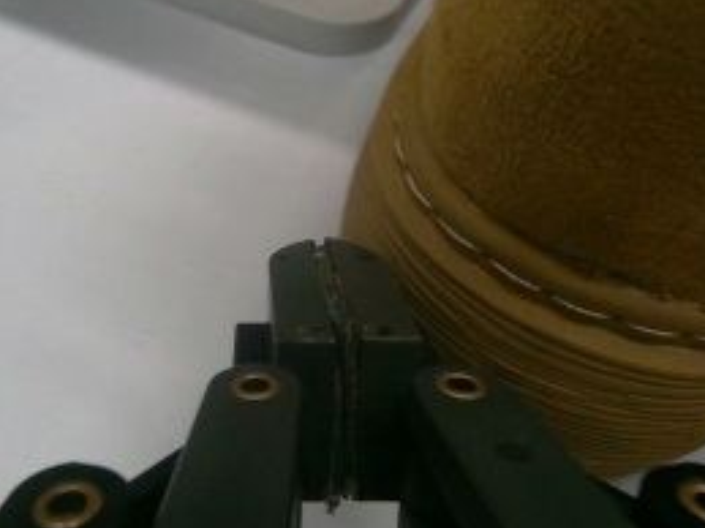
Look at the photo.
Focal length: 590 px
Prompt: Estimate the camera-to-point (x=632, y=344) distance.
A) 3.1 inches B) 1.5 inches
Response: A)

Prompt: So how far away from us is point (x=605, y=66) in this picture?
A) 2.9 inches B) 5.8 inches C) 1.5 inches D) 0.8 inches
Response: A)

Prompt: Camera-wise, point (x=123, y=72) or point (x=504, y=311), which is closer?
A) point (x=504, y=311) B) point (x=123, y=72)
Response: A)

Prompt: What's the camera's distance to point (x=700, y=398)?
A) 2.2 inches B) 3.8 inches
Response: B)

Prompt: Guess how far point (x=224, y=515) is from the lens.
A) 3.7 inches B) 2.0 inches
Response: B)

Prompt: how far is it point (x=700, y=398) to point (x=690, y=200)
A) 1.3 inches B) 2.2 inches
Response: A)

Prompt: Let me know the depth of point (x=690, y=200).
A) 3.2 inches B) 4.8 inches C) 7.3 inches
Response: A)

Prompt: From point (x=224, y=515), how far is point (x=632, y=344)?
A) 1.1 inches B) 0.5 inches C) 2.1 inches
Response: C)

